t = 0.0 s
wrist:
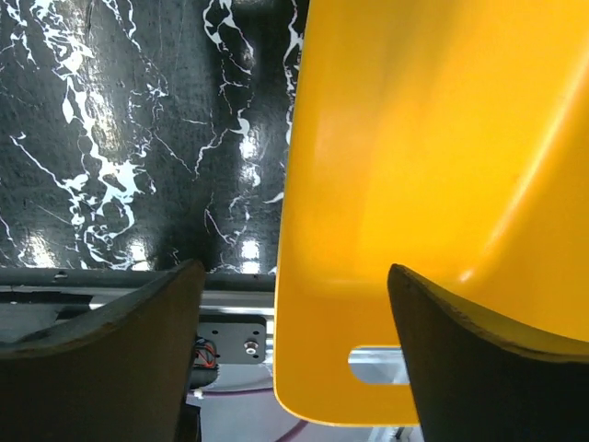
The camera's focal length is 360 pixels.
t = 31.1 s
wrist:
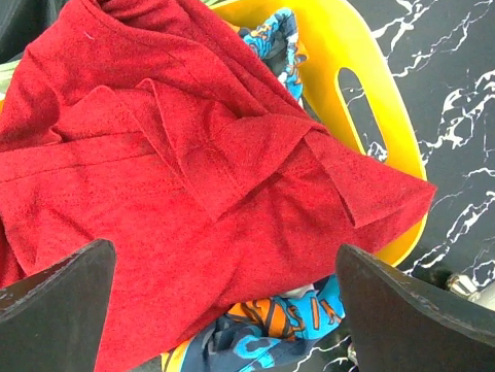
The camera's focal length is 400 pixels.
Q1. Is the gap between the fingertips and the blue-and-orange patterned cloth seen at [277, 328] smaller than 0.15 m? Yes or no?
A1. yes

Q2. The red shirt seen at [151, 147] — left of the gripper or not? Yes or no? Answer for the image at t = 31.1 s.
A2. yes

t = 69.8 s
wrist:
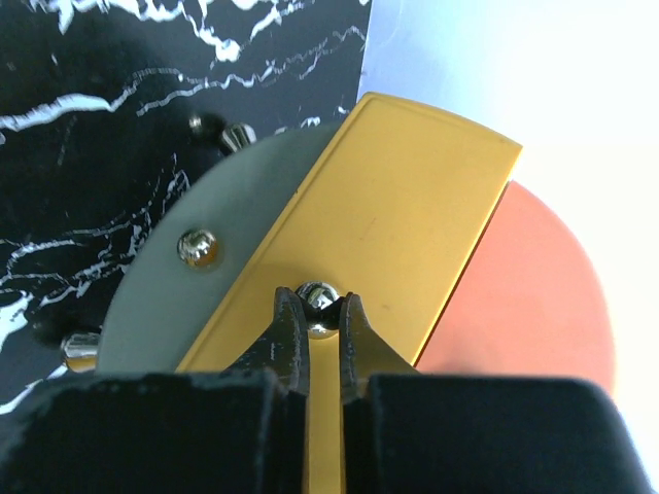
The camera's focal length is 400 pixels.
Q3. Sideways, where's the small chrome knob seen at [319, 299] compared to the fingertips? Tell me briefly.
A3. I'd say 0.003 m to the left.

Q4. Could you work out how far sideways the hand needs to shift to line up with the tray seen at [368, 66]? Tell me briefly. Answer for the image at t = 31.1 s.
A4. About 0.101 m to the right, I think.

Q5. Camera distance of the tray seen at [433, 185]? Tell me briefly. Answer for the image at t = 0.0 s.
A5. That's 0.276 m.

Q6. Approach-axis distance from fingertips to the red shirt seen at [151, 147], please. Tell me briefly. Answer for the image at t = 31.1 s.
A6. The red shirt seen at [151, 147] is 0.106 m ahead.

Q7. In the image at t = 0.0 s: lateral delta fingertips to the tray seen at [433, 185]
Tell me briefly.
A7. Should be 0.106 m to the right.

